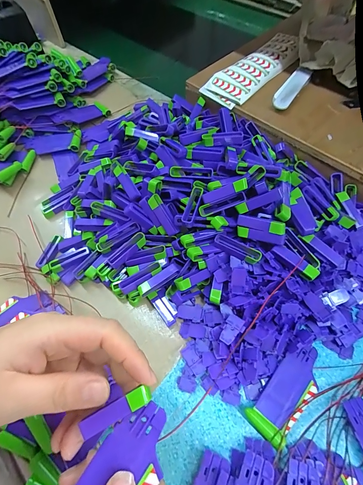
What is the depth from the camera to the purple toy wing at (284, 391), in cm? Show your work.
Opposite edges: (317, 352), (256, 430)
Real size parallel to the image plane ≈ 8.8 cm
Apparent size = √((317 − 256)² + (430 − 352)²) = 99 px
Focal length ≈ 260 px
Distance = focal length × real size ÷ apparent size = 260 × 8.8 ÷ 99 = 23.1 cm
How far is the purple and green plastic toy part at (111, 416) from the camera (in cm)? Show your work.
Opposite edges: (80, 432), (150, 391)
Real size parallel to the image plane ≈ 4.8 cm
Apparent size = √((150 − 80)² + (432 − 391)²) = 81 px
Distance = focal length × real size ÷ apparent size = 260 × 4.8 ÷ 81 = 15.4 cm
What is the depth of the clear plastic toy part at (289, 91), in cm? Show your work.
Opposite edges: (307, 69), (274, 108)
Real size parallel to the image plane ≈ 6.9 cm
Apparent size = √((307 − 274)² + (108 − 69)²) = 51 px
Distance = focal length × real size ÷ apparent size = 260 × 6.9 ÷ 51 = 35.2 cm
